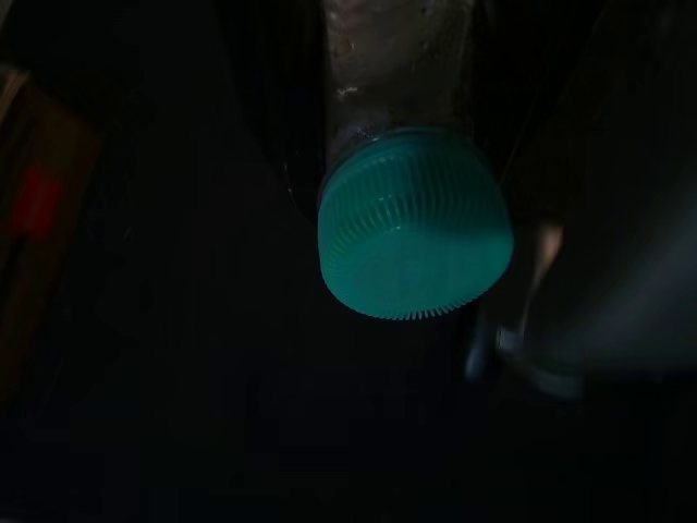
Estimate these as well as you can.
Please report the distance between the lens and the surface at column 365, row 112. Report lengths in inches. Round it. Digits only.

3

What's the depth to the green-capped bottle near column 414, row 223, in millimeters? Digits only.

62

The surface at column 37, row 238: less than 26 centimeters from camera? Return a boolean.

false

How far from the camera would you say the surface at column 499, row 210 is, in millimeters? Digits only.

67

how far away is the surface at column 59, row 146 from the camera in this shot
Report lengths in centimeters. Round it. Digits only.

44

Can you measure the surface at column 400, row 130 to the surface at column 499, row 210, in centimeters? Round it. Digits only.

2

